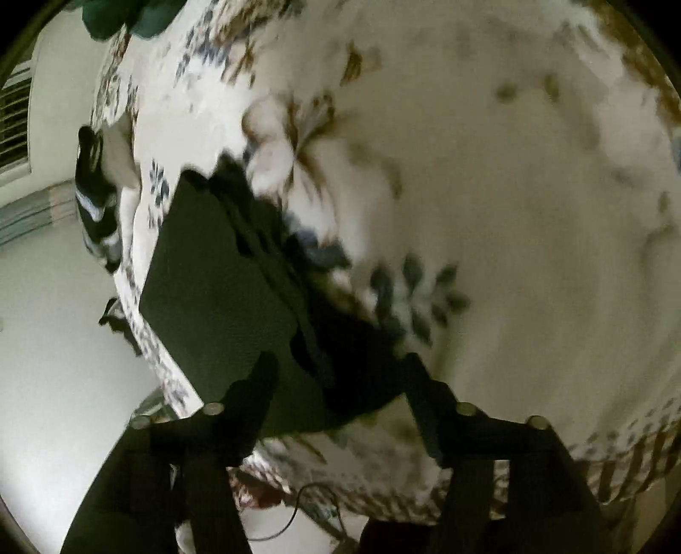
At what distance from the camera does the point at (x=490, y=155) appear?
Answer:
~3.5 inches.
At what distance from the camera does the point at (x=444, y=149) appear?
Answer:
~3.9 inches.
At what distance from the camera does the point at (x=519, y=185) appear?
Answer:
~3.4 inches.
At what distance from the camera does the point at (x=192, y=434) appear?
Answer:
~2.1 inches.
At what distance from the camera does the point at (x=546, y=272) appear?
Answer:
~3.5 inches.
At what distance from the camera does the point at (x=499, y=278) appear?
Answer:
~4.1 inches.
